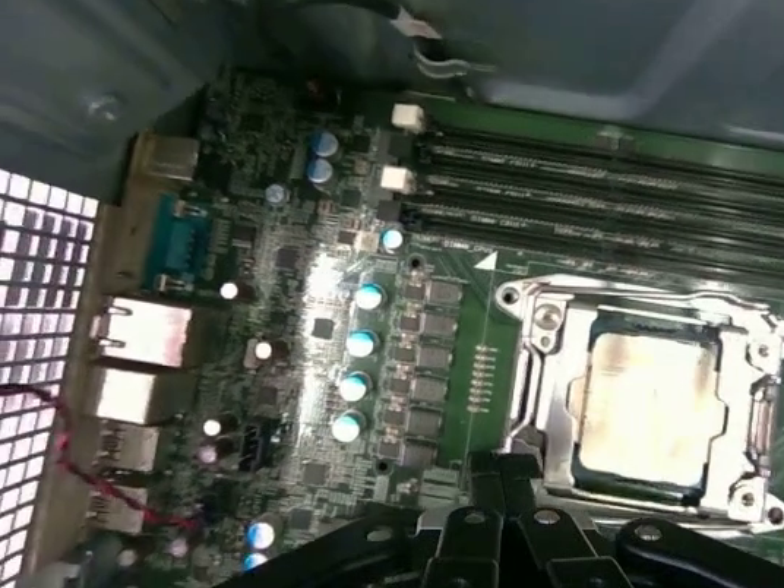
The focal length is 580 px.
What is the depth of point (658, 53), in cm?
15.7
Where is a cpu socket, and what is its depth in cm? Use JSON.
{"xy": [647, 388], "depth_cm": 18.3}
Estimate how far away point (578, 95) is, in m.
0.196
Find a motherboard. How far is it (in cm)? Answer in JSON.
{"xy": [376, 288], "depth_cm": 18.7}
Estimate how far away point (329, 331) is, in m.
0.192
